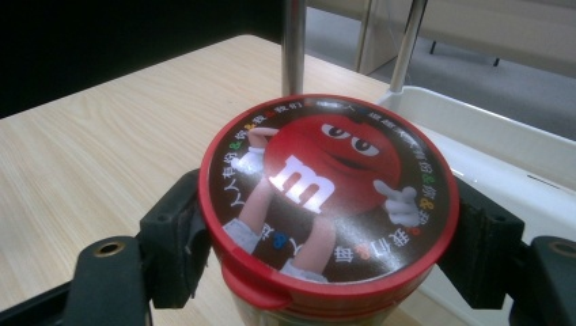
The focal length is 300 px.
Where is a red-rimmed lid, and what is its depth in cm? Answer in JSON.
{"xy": [329, 196], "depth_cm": 7.1}
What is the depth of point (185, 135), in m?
0.358
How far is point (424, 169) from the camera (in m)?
0.079
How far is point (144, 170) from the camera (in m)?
0.315
